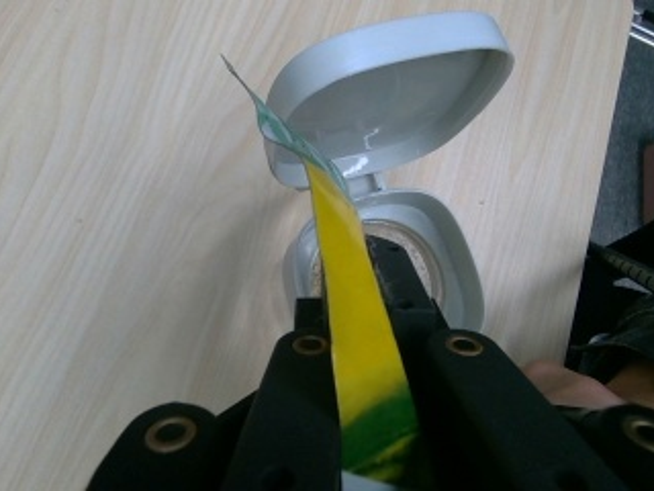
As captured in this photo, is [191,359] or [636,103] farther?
[636,103]

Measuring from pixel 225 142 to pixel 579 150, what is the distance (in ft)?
0.834

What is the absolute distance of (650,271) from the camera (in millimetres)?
290

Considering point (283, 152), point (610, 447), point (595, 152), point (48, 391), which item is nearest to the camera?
point (610, 447)

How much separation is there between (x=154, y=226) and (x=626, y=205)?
3.934 ft

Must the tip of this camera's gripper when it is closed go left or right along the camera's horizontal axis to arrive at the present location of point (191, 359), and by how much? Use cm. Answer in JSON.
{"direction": "left", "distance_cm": 8.7}

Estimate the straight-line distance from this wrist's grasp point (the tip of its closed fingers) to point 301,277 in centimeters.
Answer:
6.5

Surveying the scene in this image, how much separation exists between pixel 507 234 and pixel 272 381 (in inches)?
10.78

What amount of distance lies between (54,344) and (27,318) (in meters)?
0.021

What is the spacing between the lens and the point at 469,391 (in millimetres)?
61

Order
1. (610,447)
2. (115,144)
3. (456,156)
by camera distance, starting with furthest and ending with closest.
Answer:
1. (456,156)
2. (115,144)
3. (610,447)

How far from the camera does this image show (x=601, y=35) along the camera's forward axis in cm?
34.9

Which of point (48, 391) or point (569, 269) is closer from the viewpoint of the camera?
point (48, 391)

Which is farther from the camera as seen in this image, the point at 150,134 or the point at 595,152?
the point at 595,152

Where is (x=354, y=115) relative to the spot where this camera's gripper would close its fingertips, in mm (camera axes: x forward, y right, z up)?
(43, 2, 53)

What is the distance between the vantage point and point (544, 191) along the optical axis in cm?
31.6

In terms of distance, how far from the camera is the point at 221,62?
0.955ft

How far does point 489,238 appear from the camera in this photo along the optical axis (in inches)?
11.90

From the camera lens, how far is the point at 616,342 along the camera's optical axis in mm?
258

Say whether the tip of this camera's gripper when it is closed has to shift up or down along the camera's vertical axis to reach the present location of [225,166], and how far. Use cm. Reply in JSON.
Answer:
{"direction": "up", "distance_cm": 5.7}

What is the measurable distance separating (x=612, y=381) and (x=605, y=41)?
259mm

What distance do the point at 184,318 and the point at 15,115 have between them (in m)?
0.160

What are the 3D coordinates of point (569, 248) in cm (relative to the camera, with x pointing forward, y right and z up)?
(31.2, 17.0, -0.2)

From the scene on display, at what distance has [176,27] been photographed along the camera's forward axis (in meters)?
0.290

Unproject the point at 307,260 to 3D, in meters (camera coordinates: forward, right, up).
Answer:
(0.177, -0.008, -0.006)

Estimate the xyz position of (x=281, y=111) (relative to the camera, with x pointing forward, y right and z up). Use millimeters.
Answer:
(115, -12, 35)

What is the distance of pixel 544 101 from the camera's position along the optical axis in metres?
0.329
